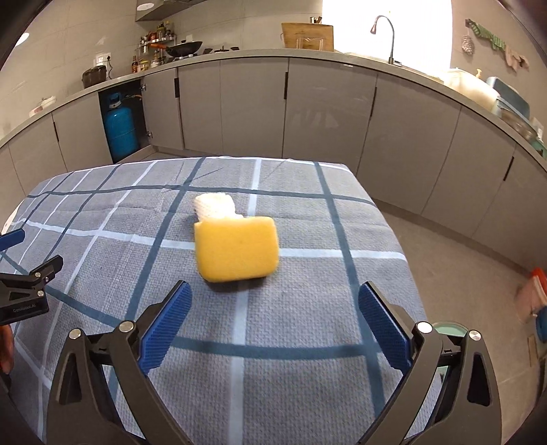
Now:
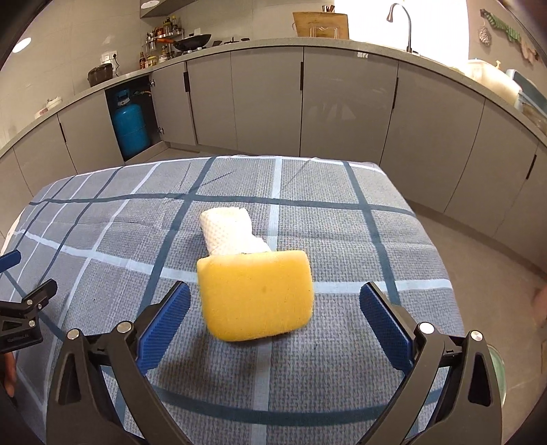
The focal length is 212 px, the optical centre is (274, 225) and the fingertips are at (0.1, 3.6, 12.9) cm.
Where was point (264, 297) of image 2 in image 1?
[241, 248]
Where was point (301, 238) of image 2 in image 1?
[273, 218]
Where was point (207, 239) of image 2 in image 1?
[199, 217]
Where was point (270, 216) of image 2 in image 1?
[250, 202]
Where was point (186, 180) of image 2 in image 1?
[180, 175]
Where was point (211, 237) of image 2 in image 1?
[203, 215]
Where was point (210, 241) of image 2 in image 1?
[202, 217]
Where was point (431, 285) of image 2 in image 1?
[384, 256]
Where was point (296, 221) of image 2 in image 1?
[270, 206]
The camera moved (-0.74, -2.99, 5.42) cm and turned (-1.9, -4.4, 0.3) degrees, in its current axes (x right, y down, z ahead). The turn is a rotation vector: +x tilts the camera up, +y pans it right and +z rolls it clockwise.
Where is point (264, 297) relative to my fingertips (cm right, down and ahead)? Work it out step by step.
In image 1: (241, 248)
Lens distortion: small
Corrected for the turn = (241, 248) rotated by (1.9, 4.4, -0.3) degrees = (258, 241)
Shift in y = 241 - 297 = -56 px
Pixels from centre = 241 - 225 = 16 px
Depth = (focal length * move down - pixels from centre * move ahead) / shift = (212 * (-2.99) - 16 * 5.42) / (-56) = (-633.88 - 86.72) / (-56) = -720.6 / (-56) = 12.9 cm
Right of the camera ≈ -0.6 cm
Down from the camera ≈ 4.6 cm
Offset = (right, down, depth) - fingertips = (-0.6, 4.6, 12.9) - (0.1, 3.6, 12.9) = (-0.7, 1.0, 0.0) cm
Is that point where the fingertips would close? yes
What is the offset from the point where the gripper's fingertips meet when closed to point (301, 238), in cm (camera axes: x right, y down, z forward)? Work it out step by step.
In image 1: (273, 218)
Lens distortion: small
Corrected for the turn = (273, 218) rotated by (1.9, 4.4, -0.3) degrees = (289, 211)
Shift in y = 211 - 238 = -27 px
Pixels from centre = 211 - 225 = -14 px
Depth = (focal length * move down - pixels from centre * move ahead) / shift = (212 * (-2.99) - (-14) * 5.42) / (-27) = (-633.88 - (-75.88)) / (-27) = -558 / (-27) = 20.7 cm
Right of the camera = (x - centre x) * depth / focal length = (301 - 274) * 20.7 / 212 = 2.6 cm
Down from the camera = (y - centre y) * depth / focal length = (238 - 225) * 20.7 / 212 = 1.3 cm
Offset = (right, down, depth) - fingertips = (2.6, 1.3, 20.7) - (0.1, 3.6, 12.9) = (2.5, -2.3, 7.8) cm
Is that point where the fingertips would close? no
